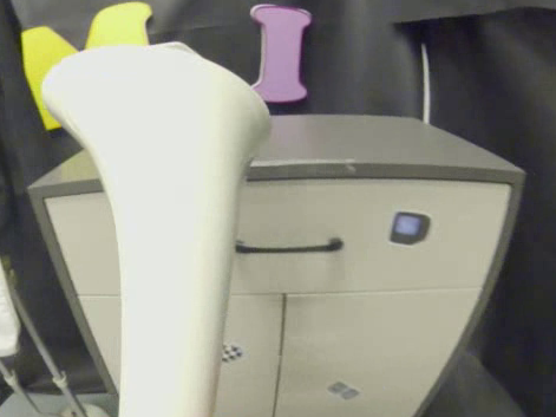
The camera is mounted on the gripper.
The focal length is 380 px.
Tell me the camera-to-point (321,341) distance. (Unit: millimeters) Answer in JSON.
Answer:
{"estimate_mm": 323}
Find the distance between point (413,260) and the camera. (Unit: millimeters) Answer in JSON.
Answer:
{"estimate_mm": 308}
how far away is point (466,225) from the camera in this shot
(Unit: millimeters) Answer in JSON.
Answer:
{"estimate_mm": 294}
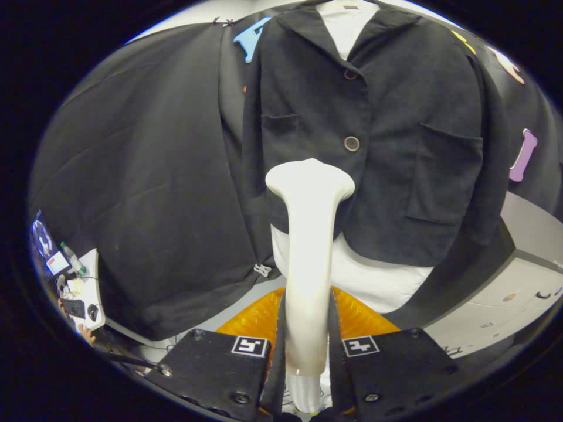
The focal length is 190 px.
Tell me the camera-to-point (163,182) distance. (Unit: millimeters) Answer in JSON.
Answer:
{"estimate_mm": 683}
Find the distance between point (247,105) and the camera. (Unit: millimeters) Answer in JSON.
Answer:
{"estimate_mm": 326}
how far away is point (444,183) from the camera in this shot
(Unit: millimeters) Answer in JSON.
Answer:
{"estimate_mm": 159}
